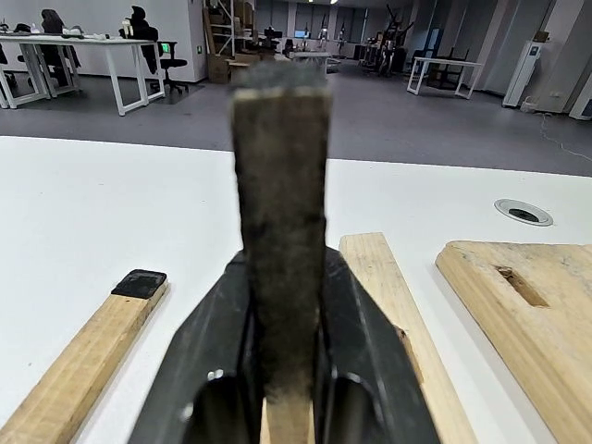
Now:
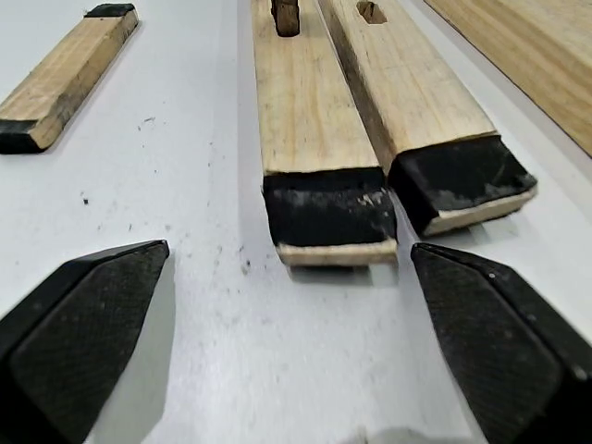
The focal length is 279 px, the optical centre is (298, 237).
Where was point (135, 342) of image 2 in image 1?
out of view
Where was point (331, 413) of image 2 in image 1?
out of view
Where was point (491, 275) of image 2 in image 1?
on the gripper
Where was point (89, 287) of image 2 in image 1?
on the gripper
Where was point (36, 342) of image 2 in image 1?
on the gripper
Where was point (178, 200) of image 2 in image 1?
out of view
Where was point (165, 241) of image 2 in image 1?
out of view
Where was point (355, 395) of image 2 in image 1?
out of view
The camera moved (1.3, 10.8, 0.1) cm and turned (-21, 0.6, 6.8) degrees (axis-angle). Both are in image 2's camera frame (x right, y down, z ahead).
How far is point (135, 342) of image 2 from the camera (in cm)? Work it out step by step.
Same point in image 1: out of view, so can't triangulate
Estimated depth ≈ 8.5 cm
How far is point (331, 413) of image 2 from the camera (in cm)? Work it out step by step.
Same point in image 1: out of view, so can't triangulate
Estimated depth ≈ 7.8 cm
